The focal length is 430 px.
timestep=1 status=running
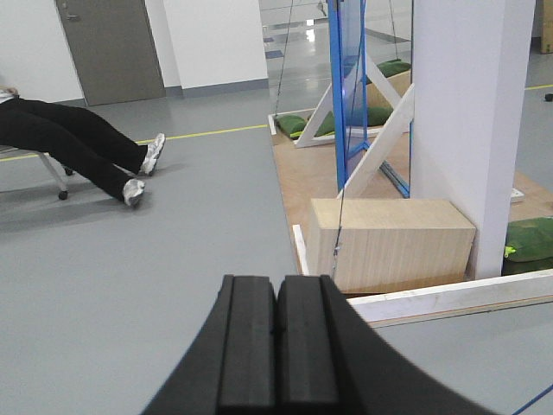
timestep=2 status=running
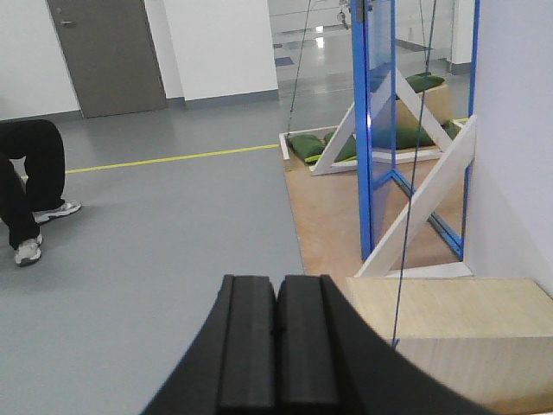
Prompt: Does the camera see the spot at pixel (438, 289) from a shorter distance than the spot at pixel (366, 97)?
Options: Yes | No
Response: Yes

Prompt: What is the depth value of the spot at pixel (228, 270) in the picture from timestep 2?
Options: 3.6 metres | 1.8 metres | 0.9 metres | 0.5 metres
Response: 1.8 metres

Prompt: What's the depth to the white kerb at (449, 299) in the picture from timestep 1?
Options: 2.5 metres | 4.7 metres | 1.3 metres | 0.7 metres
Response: 1.3 metres

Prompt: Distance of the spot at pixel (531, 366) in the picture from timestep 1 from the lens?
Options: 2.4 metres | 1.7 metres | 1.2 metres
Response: 1.2 metres

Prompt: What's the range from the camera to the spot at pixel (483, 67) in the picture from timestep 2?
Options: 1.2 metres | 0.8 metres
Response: 1.2 metres

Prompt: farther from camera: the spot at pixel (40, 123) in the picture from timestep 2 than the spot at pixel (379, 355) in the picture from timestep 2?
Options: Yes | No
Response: Yes

